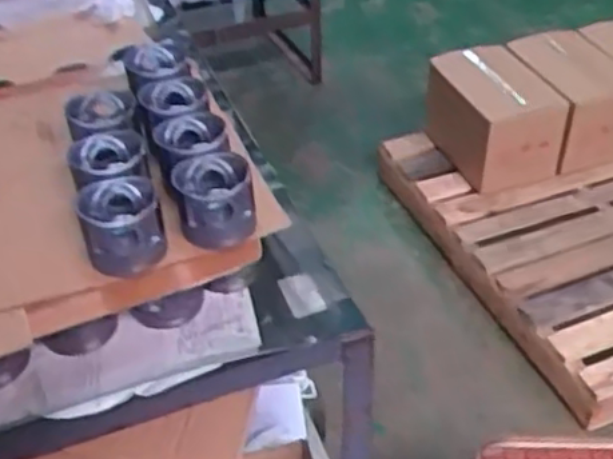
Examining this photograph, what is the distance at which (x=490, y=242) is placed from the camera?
206.5 cm

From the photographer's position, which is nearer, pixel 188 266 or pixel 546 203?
pixel 188 266

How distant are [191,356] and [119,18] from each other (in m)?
0.713

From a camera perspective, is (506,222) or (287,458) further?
(506,222)

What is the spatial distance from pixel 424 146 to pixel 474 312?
50.9 cm

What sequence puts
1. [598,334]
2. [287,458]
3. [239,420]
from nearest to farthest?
1. [239,420]
2. [287,458]
3. [598,334]

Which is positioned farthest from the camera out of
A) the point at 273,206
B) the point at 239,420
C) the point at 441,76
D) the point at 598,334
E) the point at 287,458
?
the point at 441,76

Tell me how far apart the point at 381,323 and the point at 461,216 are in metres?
0.358

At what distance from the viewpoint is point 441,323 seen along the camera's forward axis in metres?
1.986

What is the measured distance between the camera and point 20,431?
855 millimetres

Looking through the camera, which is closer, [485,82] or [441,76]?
[485,82]

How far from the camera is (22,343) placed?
2.728ft

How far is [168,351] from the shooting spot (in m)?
0.928

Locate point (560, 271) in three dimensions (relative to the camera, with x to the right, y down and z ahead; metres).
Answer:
(0.594, 0.099, 1.959)

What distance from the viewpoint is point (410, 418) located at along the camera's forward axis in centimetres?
186.9

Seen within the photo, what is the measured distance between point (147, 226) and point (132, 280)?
6.3 cm

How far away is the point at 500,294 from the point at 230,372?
3.805ft

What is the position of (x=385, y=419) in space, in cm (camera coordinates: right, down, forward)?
(17.3, 41.7, 185.3)

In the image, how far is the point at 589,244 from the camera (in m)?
2.034

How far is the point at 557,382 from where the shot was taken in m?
1.753

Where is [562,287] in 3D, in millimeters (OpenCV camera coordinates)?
(589, 134, 1923)

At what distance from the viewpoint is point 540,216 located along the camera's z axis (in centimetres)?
208.2

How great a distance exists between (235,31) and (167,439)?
1692mm
